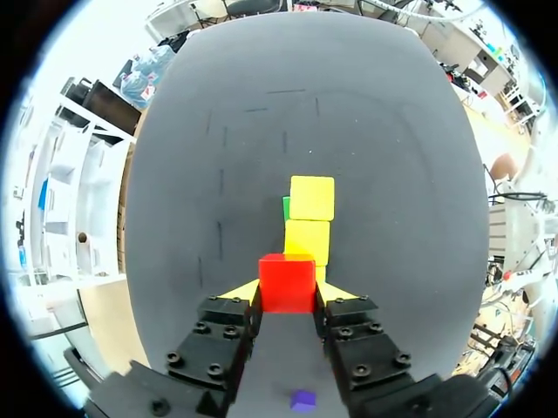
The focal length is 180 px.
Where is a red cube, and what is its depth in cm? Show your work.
Location: (288, 283)
Endpoints: (259, 283), (316, 283)
Span in pixels = 316 - 259 = 57 px
Actual span ≈ 3.2 cm
Depth = focal length · actual span / span in pixels = 180 · 3.2 / 57 = 10.1 cm
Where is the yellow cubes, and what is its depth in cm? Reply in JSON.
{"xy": [310, 197], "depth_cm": 12.5}
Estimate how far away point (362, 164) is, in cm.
21.2
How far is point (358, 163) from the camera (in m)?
0.21
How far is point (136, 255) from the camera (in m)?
0.23
